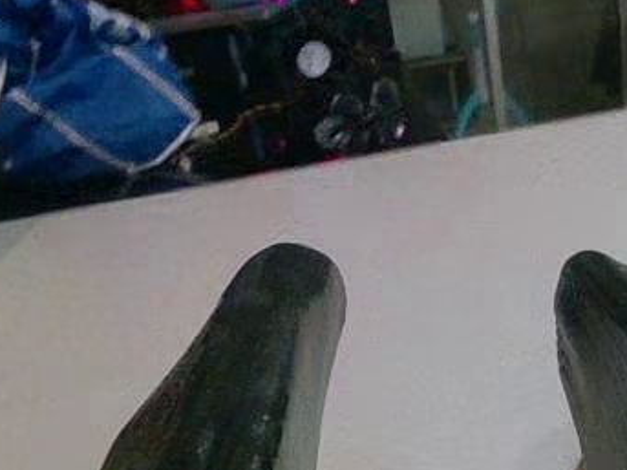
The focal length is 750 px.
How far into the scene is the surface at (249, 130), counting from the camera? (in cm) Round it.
Around 101 centimeters.
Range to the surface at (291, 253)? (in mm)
Around 94 millimeters.
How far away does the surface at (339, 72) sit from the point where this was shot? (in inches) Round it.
Around 41 inches.
